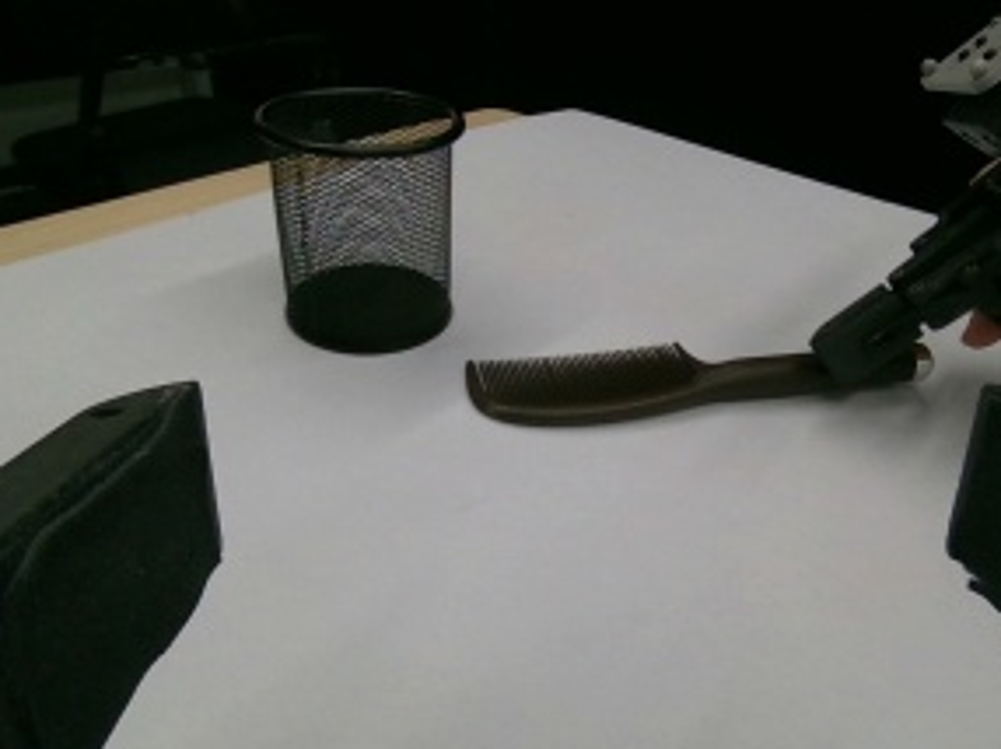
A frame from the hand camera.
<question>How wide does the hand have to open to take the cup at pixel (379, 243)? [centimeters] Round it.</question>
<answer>Maybe 7 centimeters.</answer>
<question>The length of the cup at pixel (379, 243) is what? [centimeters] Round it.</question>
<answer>I make the cup at pixel (379, 243) about 13 centimeters.</answer>
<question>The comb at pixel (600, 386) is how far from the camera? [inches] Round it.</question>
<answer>13 inches from the camera.</answer>
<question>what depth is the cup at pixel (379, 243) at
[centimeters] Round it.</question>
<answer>About 33 centimeters from the camera.</answer>
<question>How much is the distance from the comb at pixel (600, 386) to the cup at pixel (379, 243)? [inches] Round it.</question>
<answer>That's roughly 5 inches.</answer>
